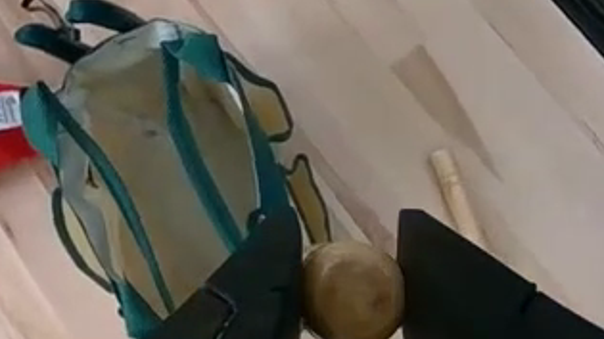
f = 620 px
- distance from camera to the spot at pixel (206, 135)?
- 349 millimeters
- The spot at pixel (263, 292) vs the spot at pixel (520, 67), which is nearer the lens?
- the spot at pixel (263, 292)
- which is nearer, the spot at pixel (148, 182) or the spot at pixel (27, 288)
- the spot at pixel (148, 182)
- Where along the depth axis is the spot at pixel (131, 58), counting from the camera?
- 347 millimeters
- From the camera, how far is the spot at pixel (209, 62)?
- 327 millimeters
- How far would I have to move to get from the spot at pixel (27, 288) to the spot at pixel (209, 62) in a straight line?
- 258 millimeters
